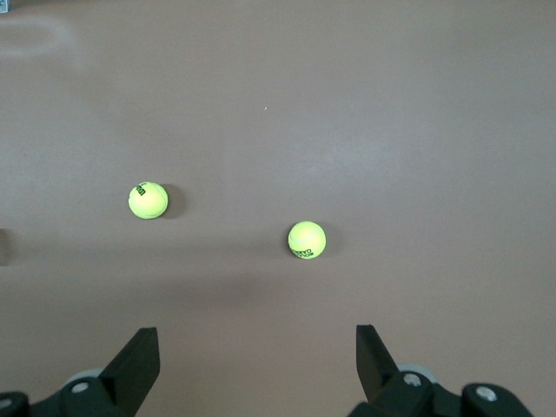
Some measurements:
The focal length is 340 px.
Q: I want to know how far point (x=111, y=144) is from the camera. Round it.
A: It's roughly 65 centimeters from the lens.
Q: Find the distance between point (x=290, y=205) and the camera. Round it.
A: That's 65 centimeters.
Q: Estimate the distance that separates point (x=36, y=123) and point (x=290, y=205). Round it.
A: About 52 centimeters, straight-line.
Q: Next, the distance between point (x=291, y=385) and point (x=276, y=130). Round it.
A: Approximately 50 centimeters.
